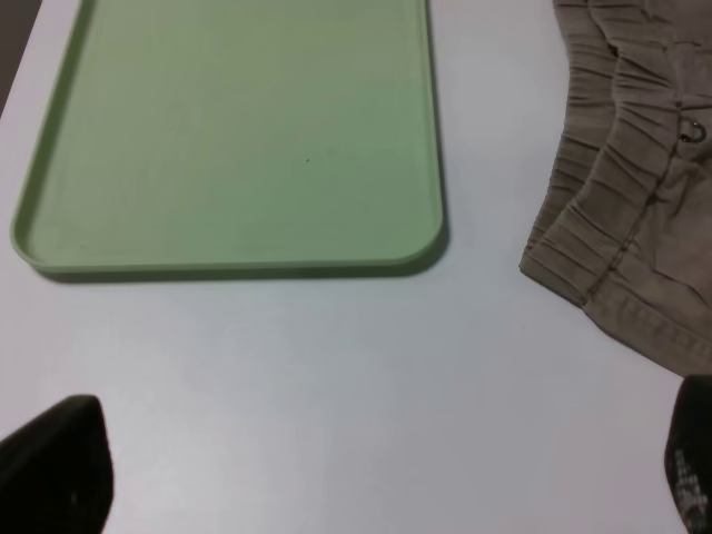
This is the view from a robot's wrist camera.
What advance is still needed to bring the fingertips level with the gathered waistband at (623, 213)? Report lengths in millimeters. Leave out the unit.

280

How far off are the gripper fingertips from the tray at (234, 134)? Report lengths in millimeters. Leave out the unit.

372

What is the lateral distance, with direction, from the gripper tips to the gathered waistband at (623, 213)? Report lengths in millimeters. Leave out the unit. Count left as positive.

-153

